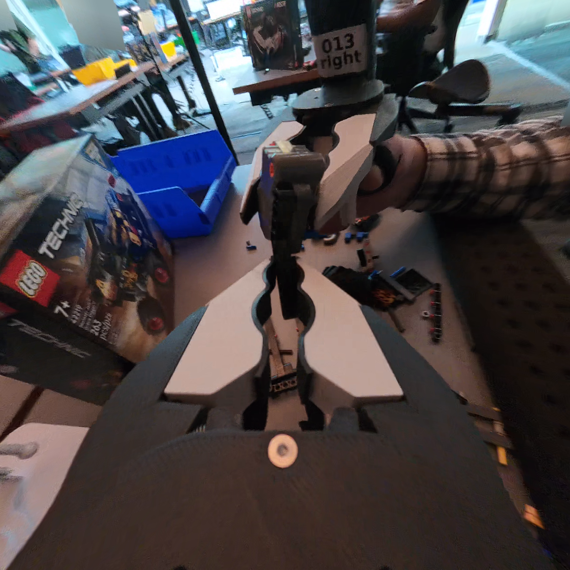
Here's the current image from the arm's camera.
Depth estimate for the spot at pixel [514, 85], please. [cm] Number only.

202.7

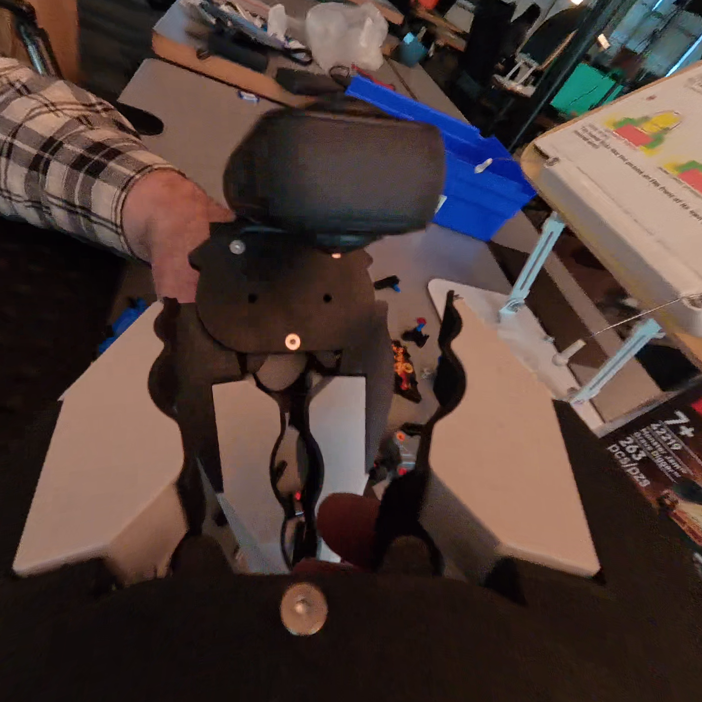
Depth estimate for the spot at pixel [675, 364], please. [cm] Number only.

171.4

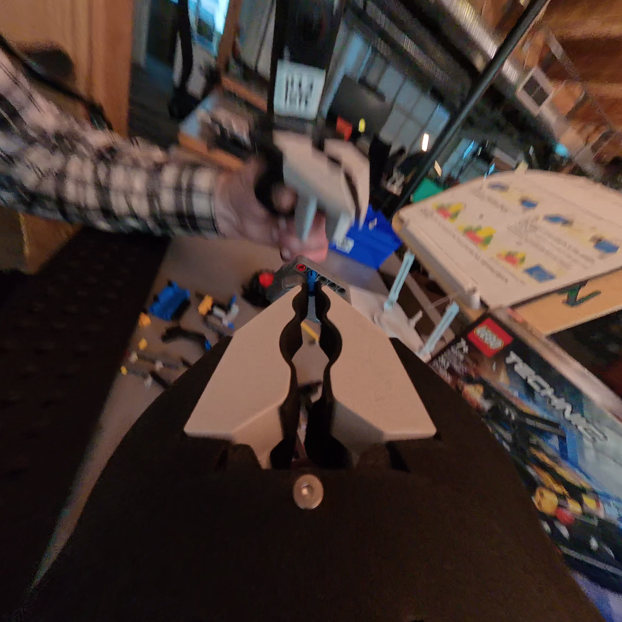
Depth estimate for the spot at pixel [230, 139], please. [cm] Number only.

71.8

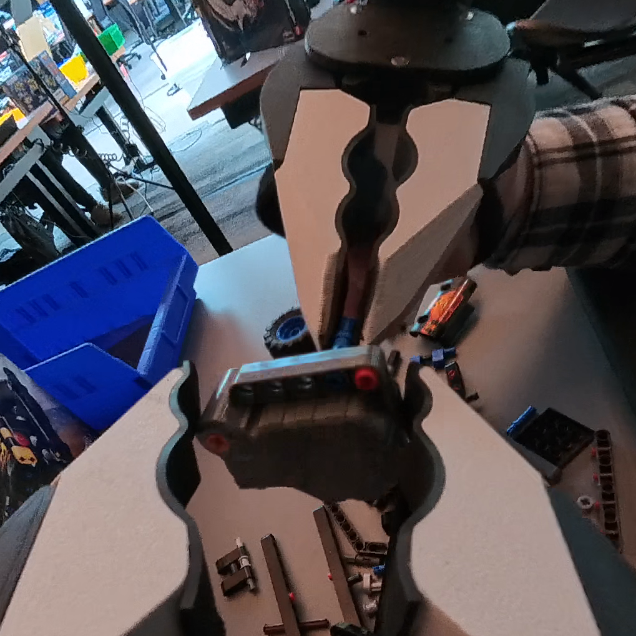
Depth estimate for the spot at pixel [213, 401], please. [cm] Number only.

12.6

